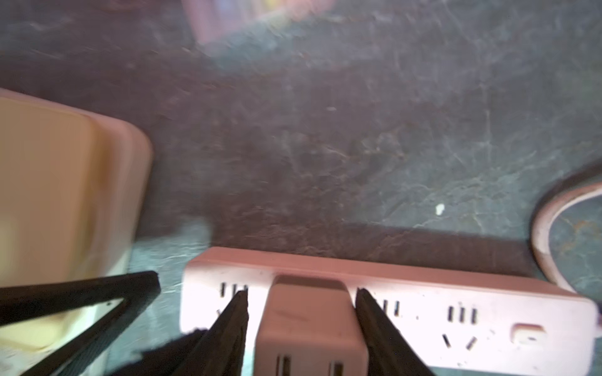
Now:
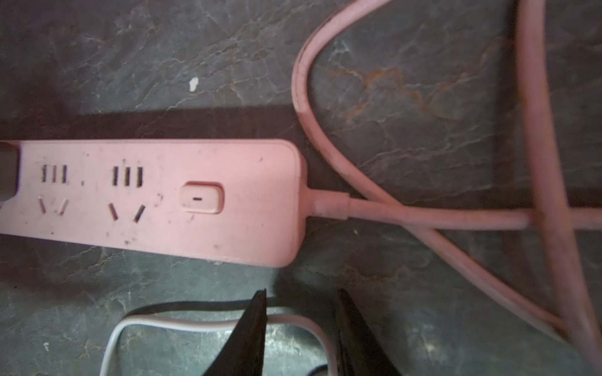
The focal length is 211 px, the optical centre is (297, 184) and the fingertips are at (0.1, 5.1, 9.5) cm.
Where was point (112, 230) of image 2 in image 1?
[445, 354]
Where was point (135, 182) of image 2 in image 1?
[469, 320]
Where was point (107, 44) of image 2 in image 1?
[352, 160]
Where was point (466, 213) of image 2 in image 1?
out of view
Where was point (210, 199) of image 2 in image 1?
[542, 340]
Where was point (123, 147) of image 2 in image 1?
[459, 292]
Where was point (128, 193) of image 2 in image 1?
[462, 328]
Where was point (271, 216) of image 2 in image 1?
[577, 348]
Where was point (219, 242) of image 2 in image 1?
[537, 364]
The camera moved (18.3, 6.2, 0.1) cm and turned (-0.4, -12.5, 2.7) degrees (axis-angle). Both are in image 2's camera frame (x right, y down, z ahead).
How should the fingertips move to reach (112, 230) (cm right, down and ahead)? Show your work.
Match in image 1: (445, 354)
Lens distortion: small
Without the rotation = (445, 354) rotated by (0.4, 12.5, -2.7) degrees = (537, 378)
Parallax in x = 537 - 112 = 425 px
Pixels from centre = 537 - 297 = 240 px
Depth = (focal length × move right - pixels from centre × move ahead) / parallax = (211 × 18.3 - 240 × 0.1) / 425 = (3861.3 - 24) / 425 = 3837.3 / 425 = 9.0 cm
Right of the camera = (x - centre x) × depth / focal length = (112 - 297) × 9.0 / 211 = -7.9 cm
Down from the camera = (y - centre y) × depth / focal length = (230 - 184) × 9.0 / 211 = 2.0 cm
From the fingertips = (right, down, depth) - fingertips = (-7.9, 2.0, 9.0) - (0.1, 5.1, 9.5) = (-8.0, -3.1, -0.5) cm
Is that point where the fingertips would close? no
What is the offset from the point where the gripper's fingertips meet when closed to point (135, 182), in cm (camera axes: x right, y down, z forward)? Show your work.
Match in image 1: (469, 320)
Lens distortion: small
Without the rotation = (469, 320) rotated by (0.4, 12.5, -2.7) degrees = (571, 341)
Parallax in x = 571 - 135 = 436 px
Pixels from centre = 571 - 297 = 274 px
Depth = (focal length × move right - pixels from centre × move ahead) / parallax = (211 × 18.3 - 274 × 0.1) / 436 = (3861.3 - 27.4) / 436 = 3833.9 / 436 = 8.8 cm
Right of the camera = (x - centre x) × depth / focal length = (135 - 297) × 8.8 / 211 = -6.8 cm
Down from the camera = (y - centre y) × depth / focal length = (182 - 184) × 8.8 / 211 = -0.1 cm
From the fingertips = (right, down, depth) - fingertips = (-6.8, -0.1, 8.8) - (0.1, 5.1, 9.5) = (-6.9, -5.2, -0.7) cm
Is that point where the fingertips would close? no
